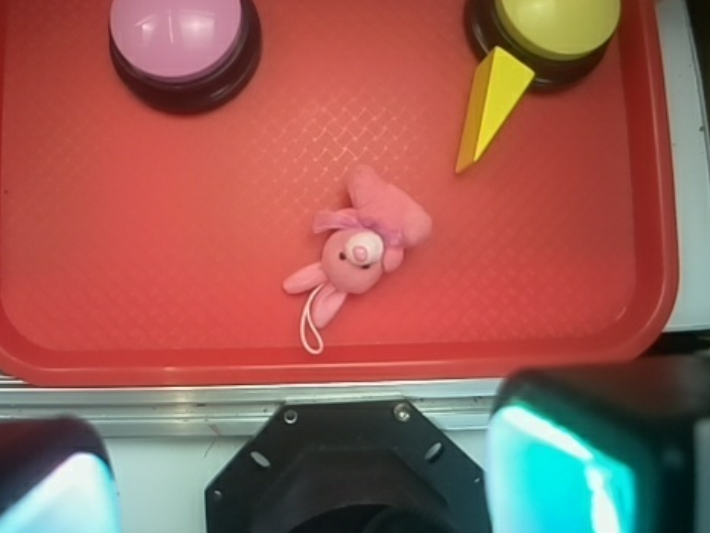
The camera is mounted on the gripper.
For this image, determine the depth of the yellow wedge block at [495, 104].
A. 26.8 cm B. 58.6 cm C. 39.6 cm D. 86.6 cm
A
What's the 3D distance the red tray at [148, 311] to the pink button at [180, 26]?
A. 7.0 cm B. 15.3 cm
B
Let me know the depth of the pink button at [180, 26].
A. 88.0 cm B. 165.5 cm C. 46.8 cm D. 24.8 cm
D
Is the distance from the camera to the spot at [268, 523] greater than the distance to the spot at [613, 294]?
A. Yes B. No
B
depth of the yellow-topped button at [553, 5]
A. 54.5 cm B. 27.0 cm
B
